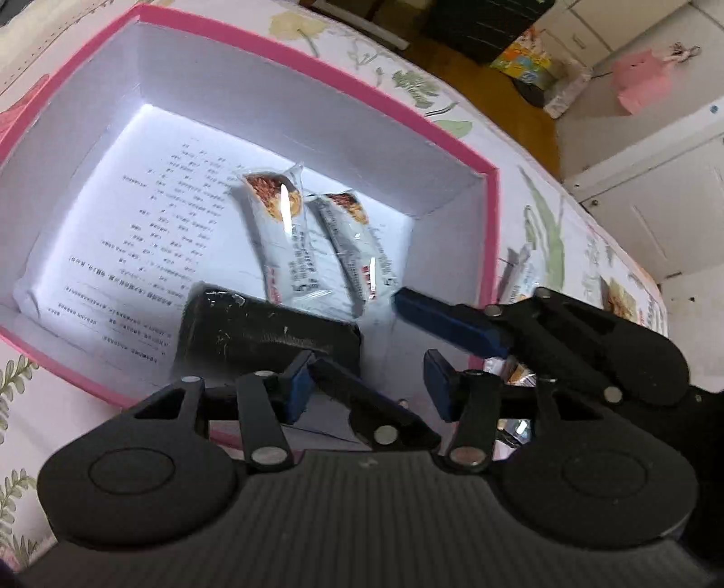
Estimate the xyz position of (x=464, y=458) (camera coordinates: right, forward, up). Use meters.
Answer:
(0.020, 0.059, -0.036)

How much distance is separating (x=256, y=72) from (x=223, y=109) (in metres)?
0.051

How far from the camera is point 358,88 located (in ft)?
0.611

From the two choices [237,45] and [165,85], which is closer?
[237,45]

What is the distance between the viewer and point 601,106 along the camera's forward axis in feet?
3.657

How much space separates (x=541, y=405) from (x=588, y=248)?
475 mm

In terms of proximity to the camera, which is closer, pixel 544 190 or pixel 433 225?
pixel 433 225

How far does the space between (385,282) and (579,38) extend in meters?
1.735

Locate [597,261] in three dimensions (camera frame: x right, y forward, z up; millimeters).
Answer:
(366, 443, 27)

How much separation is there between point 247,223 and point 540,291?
0.653ft

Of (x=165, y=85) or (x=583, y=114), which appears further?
(x=583, y=114)

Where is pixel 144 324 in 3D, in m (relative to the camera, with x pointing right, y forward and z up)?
(-0.148, 0.189, -0.030)

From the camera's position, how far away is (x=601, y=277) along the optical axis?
17.18 inches

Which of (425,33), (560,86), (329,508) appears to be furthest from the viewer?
(560,86)

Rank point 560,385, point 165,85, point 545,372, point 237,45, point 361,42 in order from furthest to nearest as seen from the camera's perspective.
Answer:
point 361,42 → point 165,85 → point 237,45 → point 545,372 → point 560,385

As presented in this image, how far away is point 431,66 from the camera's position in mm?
1089

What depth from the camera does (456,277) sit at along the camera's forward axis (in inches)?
8.90

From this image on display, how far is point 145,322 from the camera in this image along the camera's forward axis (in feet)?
0.622

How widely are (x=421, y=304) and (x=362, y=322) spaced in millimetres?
104

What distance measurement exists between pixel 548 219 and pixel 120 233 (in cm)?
47.3

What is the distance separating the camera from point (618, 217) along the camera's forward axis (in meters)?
1.240

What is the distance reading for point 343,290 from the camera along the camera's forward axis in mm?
259

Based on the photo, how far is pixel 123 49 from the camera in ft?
0.456
